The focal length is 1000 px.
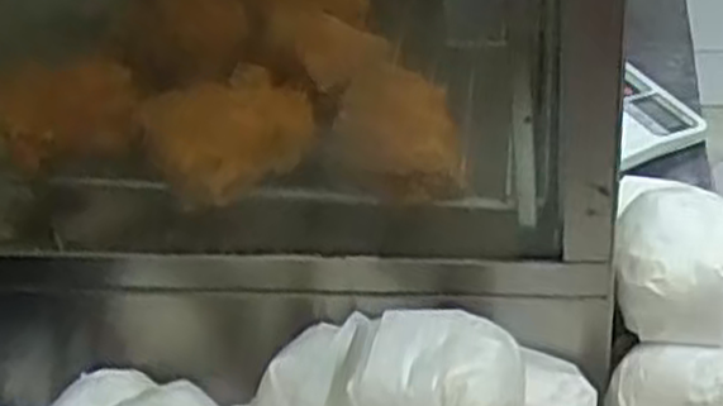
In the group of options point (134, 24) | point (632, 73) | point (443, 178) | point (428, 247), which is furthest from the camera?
point (632, 73)

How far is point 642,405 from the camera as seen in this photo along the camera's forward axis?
1.682 feet

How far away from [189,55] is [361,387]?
236 millimetres

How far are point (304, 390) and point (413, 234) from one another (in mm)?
102

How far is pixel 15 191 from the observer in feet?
1.919

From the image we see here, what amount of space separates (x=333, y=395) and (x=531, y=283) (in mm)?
114

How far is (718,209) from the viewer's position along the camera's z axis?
1.777 ft

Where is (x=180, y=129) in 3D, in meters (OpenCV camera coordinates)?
(-0.091, -0.037, 0.522)

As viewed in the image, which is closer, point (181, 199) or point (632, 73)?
point (181, 199)

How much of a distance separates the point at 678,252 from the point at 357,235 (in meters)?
0.175

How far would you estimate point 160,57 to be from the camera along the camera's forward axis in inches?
23.43

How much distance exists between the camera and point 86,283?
0.572 m

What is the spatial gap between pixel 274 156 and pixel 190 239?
101 millimetres

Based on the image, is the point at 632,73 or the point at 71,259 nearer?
the point at 71,259

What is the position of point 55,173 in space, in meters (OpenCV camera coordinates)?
(-0.161, -0.016, 0.557)

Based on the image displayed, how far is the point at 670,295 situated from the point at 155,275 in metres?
0.274

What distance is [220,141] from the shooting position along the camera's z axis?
518 millimetres

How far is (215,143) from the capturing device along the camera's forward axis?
0.520m

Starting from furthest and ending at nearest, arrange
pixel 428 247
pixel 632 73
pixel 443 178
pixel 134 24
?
pixel 632 73
pixel 134 24
pixel 428 247
pixel 443 178

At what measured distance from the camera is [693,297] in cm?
51.3

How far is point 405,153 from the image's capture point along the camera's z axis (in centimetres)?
50.3

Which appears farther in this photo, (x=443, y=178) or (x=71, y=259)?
(x=71, y=259)

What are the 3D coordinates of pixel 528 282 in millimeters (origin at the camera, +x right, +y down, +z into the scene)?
(86, 41, 511)
